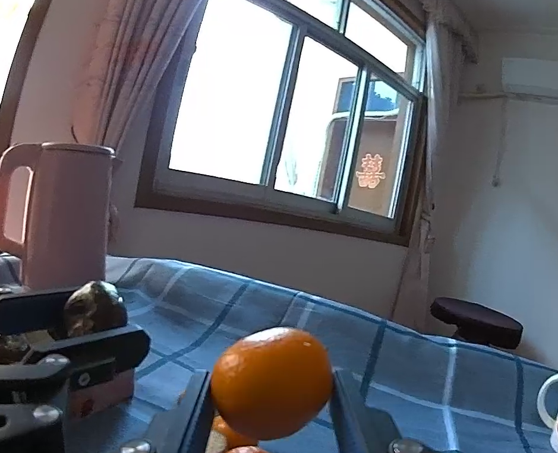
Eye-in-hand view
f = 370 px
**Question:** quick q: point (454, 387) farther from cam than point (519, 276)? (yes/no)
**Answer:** no

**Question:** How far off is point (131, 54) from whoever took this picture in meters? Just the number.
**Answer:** 1.01

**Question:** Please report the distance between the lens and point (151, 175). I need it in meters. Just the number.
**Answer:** 1.24

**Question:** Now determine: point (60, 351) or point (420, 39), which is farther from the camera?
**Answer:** point (420, 39)

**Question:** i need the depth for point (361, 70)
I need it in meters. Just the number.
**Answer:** 1.97

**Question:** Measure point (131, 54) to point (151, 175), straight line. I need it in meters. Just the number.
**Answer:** 0.44

